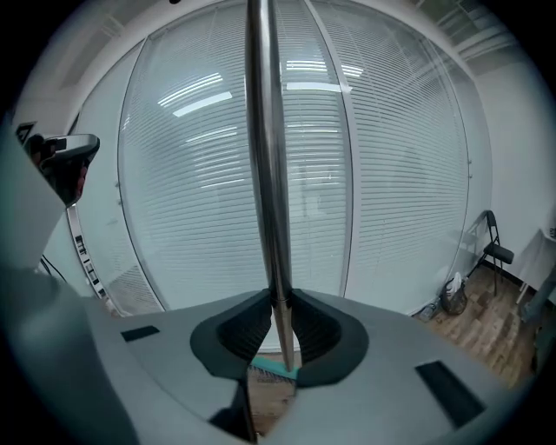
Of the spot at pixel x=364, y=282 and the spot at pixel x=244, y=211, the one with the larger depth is the spot at pixel x=364, y=282.
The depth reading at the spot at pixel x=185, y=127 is 13.3 inches.
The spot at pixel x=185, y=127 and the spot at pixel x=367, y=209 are 27.9 inches apart.
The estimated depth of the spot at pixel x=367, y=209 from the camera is 16.3 inches.
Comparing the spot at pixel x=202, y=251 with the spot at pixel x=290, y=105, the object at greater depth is the spot at pixel x=202, y=251.
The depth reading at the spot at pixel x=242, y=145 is 14.2 inches.
